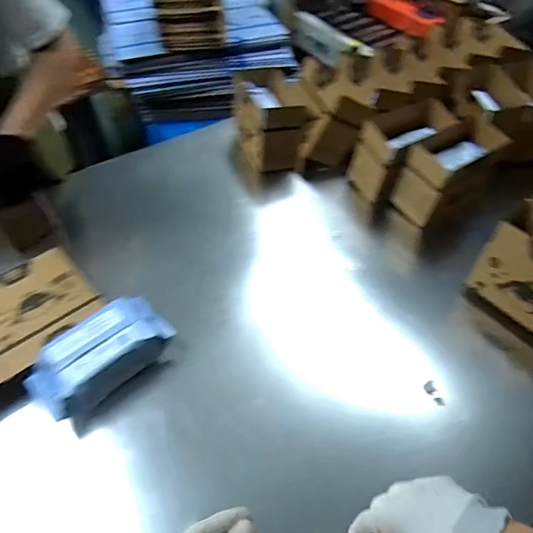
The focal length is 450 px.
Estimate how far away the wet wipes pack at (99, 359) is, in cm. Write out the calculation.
Edge pixels: (37, 402), (155, 310)
True size ≈ 23.9 cm
Apparent size = √((155 − 37)² + (402 − 310)²) = 150 px
Distance from the camera = focal length × true size / apparent size = 450 × 23.9 / 150 = 71.7 cm
